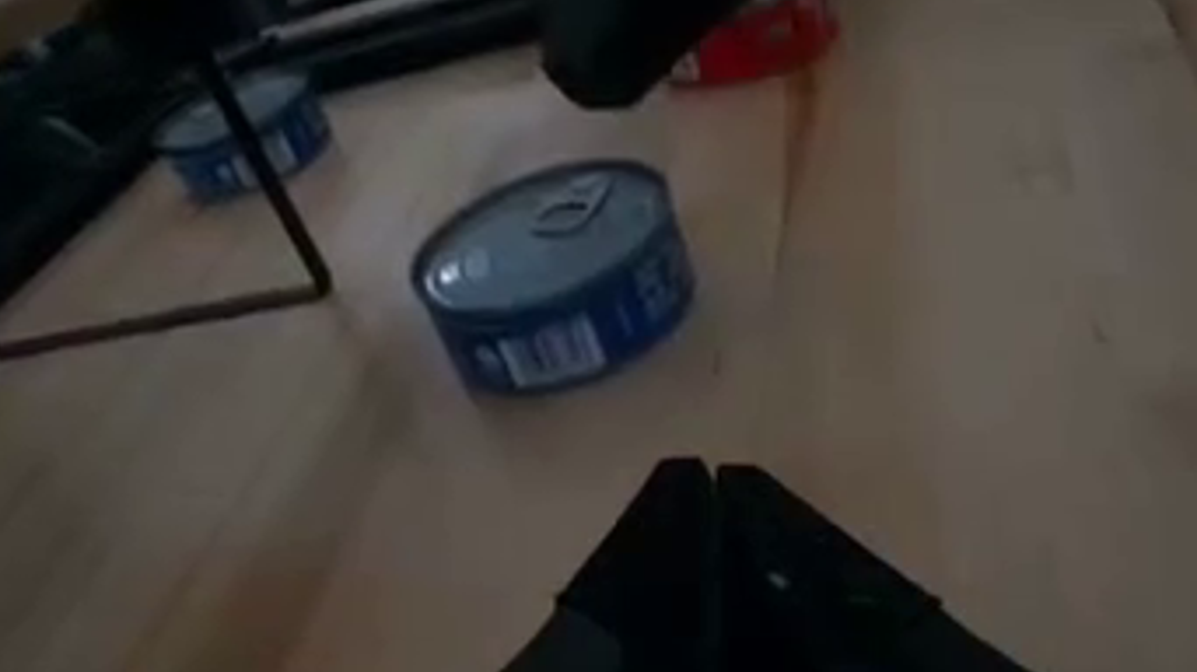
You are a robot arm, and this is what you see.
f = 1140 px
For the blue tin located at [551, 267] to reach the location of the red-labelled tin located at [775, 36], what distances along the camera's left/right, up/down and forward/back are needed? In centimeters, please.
8.5 cm right, 10.4 cm up and 14.2 cm forward
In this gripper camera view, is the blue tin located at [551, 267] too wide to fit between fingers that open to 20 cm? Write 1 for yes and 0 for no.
0
